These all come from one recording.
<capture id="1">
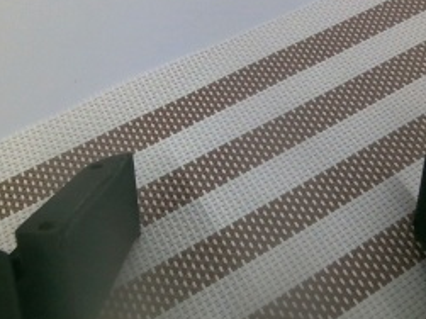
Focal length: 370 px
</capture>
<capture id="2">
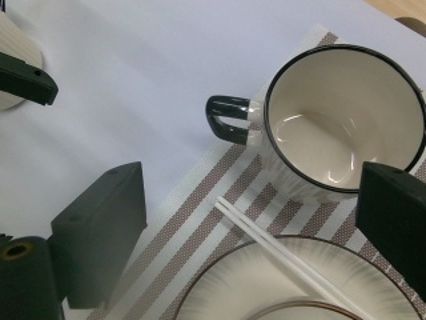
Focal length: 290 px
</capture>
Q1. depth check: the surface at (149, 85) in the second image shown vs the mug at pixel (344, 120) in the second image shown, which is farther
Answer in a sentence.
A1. Given the surface at (149, 85) in the second image shown and the mug at pixel (344, 120) in the second image shown, the farther one from the lens is the surface at (149, 85) in the second image shown.

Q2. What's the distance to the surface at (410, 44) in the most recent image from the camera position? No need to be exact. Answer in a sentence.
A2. The distance from the camera to the surface at (410, 44) in the most recent image is 26 centimetres.

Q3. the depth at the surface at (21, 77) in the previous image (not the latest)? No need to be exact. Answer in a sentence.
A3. The range from the camera to the surface at (21, 77) in the previous image (not the latest) is 13 centimetres.

